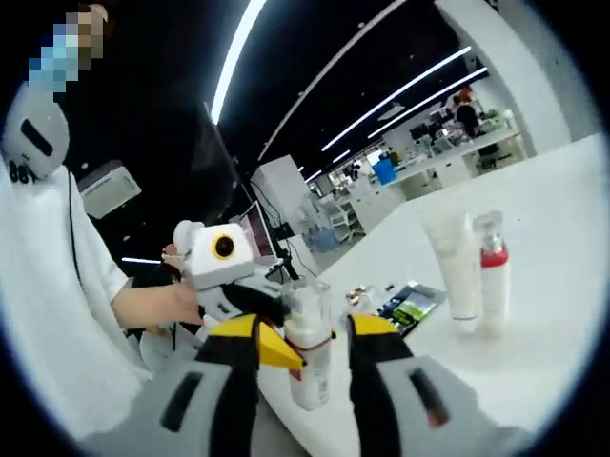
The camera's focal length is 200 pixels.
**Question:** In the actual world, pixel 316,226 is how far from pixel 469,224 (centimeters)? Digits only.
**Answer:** 410.4

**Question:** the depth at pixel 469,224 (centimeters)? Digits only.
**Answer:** 15.9

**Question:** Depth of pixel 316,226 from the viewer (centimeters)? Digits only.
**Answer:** 426.1

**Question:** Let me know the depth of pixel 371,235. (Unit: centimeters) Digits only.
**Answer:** 90.3

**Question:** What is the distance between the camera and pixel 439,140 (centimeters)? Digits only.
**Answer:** 272.1

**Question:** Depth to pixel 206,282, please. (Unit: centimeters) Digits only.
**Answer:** 18.3

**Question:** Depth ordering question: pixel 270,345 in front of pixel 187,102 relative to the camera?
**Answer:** yep

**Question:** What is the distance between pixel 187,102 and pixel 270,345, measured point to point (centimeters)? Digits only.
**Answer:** 265.1

